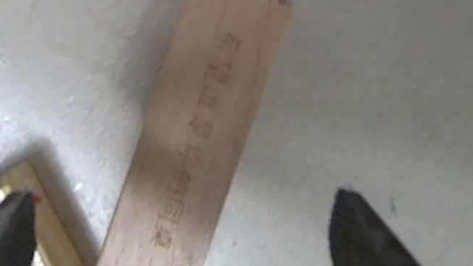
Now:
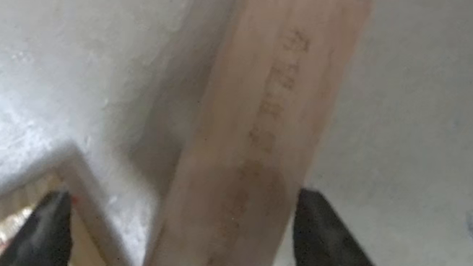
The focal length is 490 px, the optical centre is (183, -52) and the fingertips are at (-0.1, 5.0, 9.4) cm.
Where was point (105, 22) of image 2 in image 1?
[71, 28]
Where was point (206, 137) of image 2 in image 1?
[153, 128]
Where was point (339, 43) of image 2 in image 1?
[264, 43]
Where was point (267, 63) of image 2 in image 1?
[204, 62]
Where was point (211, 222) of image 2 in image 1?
[159, 201]
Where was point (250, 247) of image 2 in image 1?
[192, 222]
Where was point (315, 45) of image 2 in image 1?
[245, 45]
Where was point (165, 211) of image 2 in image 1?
[120, 194]
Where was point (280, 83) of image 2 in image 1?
[216, 78]
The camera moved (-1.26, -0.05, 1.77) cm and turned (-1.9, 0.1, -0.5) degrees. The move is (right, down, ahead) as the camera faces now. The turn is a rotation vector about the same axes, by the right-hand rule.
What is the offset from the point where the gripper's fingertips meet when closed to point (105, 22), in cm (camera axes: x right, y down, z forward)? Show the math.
In image 1: (71, 28)
Lens distortion: small
With the camera's turn undone = (71, 28) rotated by (1.9, -0.1, 0.5) degrees = (70, 10)
Shift in x = 70 - 105 = -35 px
Pixels from centre = 70 - 183 = -113 px
Depth = (focal length * move right - pixels from centre * move ahead) / shift = (490 * (-1.26) - (-113) * 1.77) / (-35) = (-617.4 - (-200.01)) / (-35) = -417.39 / (-35) = 11.9 cm
Right of the camera = (x - centre x) * depth / focal length = (105 - 183) * 11.9 / 490 = -1.9 cm
Down from the camera = (y - centre y) * depth / focal length = (22 - (-52)) * 11.9 / 490 = 1.8 cm
Offset = (right, down, depth) - fingertips = (-1.9, 1.8, 11.9) - (-0.1, 5.0, 9.4) = (-1.8, -3.2, 2.5) cm
Is that point where the fingertips would close? no
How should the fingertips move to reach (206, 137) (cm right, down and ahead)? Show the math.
In image 1: (153, 128)
Lens distortion: small
With the camera's turn undone = (153, 128) rotated by (1.9, -0.1, 0.5) degrees = (151, 110)
Shift in x = 151 - 206 = -55 px
Pixels from centre = 151 - 183 = -32 px
Depth = (focal length * move right - pixels from centre * move ahead) / shift = (490 * (-1.26) - (-32) * 1.77) / (-55) = (-617.4 - (-56.64)) / (-55) = -560.76 / (-55) = 10.2 cm
Right of the camera: about 0.5 cm
Down from the camera: about 3.7 cm
Offset = (right, down, depth) - fingertips = (0.5, 3.7, 10.2) - (-0.1, 5.0, 9.4) = (0.6, -1.3, 0.8) cm
Is that point where the fingertips would close? maybe
